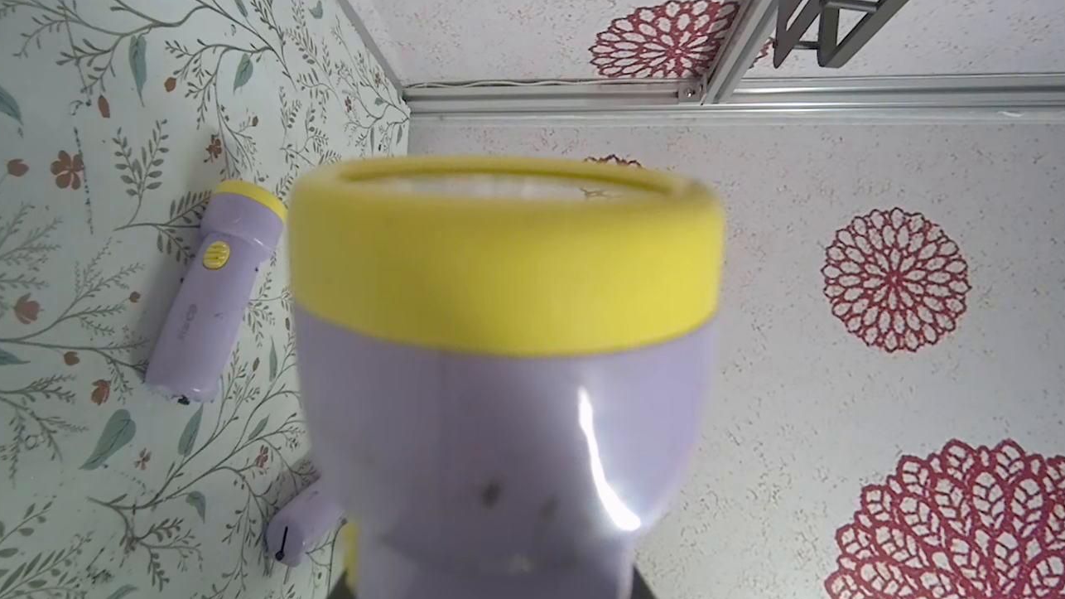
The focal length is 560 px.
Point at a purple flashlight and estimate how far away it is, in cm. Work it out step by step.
Position in the image: (244, 217)
Edge pixels: (172, 395), (257, 186)
Span in the image = sqrt((257 - 172)^2 + (395 - 186)^2) = 226 px
True span: about 11.7 cm
Depth = focal length * true span / span in the image = 560 * 11.7 / 226 = 29.0 cm
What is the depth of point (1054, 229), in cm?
65.8
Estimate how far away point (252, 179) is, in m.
0.377
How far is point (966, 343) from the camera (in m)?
0.664
